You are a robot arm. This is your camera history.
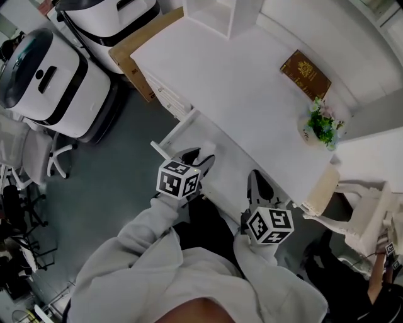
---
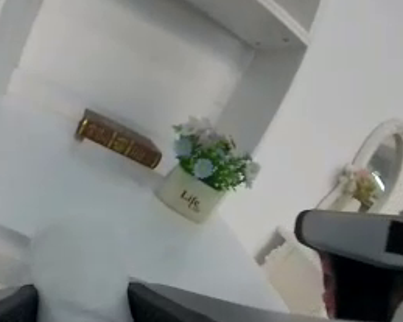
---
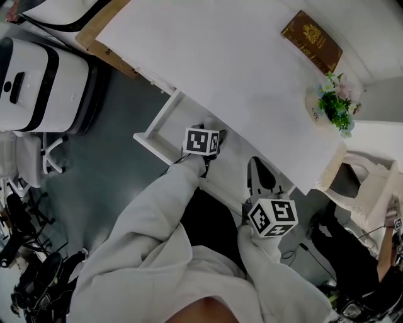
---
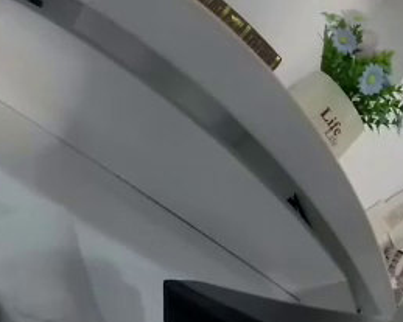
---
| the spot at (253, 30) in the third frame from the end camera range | 27.9 inches. |
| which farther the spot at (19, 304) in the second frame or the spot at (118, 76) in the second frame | The spot at (118, 76) in the second frame. |
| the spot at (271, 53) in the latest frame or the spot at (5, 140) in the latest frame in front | The spot at (5, 140) in the latest frame. |
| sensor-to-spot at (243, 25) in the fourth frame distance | 15.8 inches. |
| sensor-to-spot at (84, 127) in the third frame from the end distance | 19.5 inches. |
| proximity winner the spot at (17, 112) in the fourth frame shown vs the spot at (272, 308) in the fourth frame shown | The spot at (272, 308) in the fourth frame shown. |
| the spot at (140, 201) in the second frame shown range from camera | 16.5 inches. |
